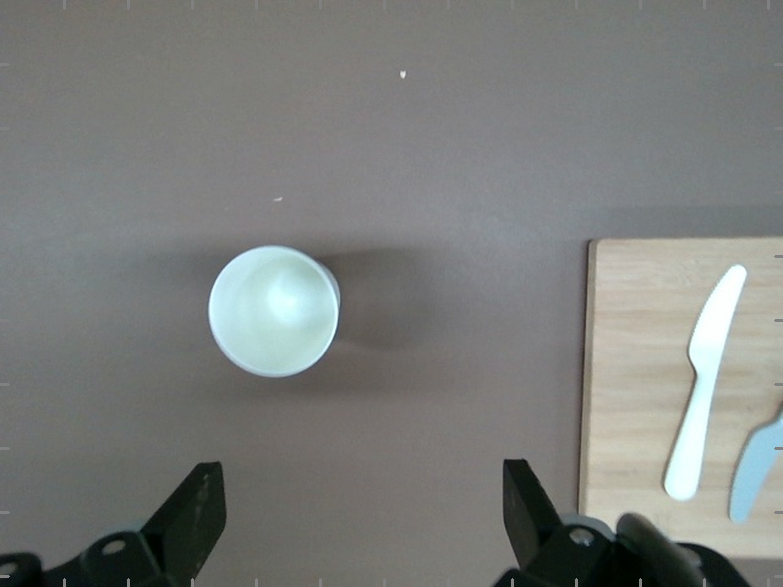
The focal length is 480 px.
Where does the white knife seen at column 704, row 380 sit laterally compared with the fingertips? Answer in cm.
23.3 to the right
